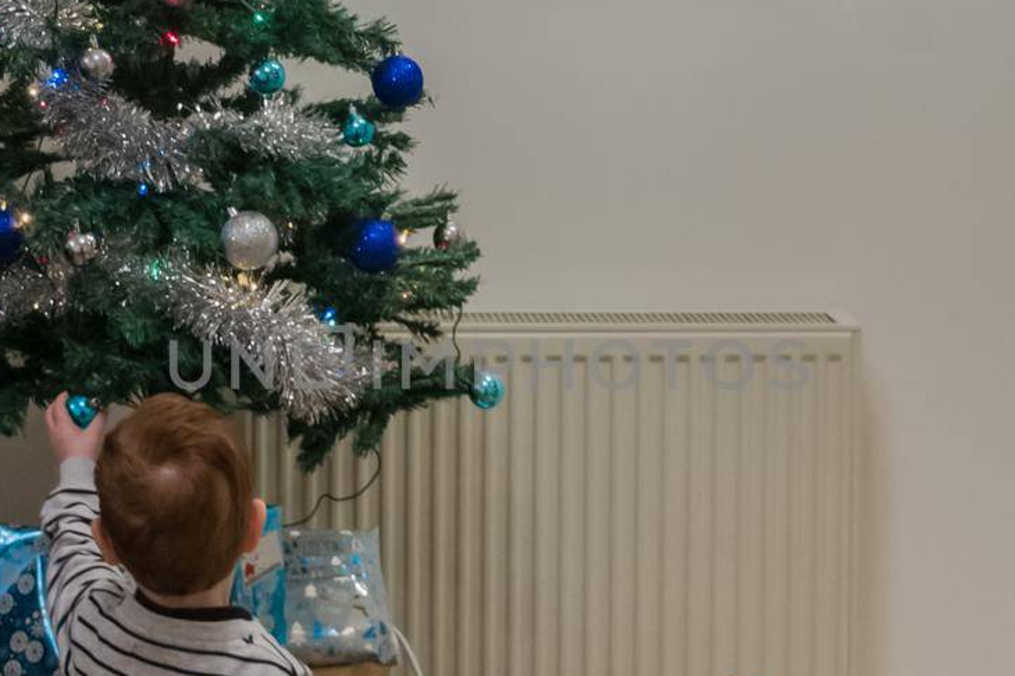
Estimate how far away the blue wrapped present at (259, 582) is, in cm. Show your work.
Edges: (277, 506), (277, 639)
True size ≈ 16.5 cm
Size in pixels = 639 - 506 = 133 px
Focal length ≈ 2230 px
Distance from the camera = focal length * true size / size in pixels = 2230 * 16.5 / 133 = 276.7 cm
